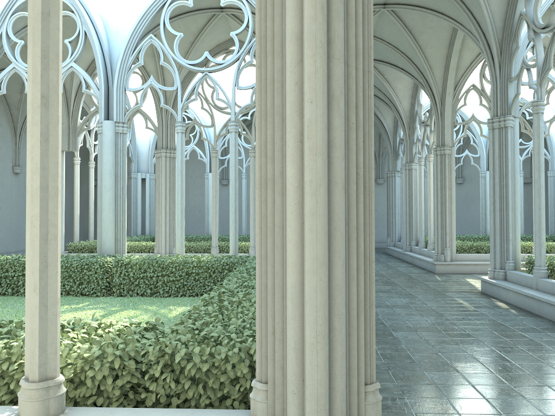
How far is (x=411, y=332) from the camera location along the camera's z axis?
7.42 m

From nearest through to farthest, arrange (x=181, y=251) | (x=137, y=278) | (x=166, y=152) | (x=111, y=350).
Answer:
(x=111, y=350) → (x=137, y=278) → (x=181, y=251) → (x=166, y=152)

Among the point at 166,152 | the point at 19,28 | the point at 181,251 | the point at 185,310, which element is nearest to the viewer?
the point at 185,310

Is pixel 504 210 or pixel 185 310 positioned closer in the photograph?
pixel 185 310

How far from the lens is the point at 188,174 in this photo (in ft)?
94.8

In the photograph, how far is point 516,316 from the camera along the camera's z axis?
28.3 ft

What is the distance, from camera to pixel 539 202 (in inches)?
369

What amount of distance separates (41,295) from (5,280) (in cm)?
897

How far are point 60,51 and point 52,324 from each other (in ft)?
5.49

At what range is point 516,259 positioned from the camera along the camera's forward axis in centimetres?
1094

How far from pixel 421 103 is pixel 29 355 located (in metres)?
18.2

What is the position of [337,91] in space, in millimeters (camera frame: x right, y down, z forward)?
(332, -647, 2661)

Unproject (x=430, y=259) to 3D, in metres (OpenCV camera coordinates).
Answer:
(5.21, 1.75, 16.42)

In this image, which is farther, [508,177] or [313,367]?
[508,177]

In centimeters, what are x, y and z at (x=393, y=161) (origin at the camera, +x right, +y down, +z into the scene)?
(568, -230, 2361)

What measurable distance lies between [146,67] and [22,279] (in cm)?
801

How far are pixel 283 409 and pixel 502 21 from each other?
1083cm

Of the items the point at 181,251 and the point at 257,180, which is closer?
the point at 257,180

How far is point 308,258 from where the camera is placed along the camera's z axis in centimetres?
257

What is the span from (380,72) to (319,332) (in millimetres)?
17782

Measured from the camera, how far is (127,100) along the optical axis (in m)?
23.0

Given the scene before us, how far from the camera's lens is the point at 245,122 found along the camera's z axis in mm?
27509

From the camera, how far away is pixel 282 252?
2.75 meters
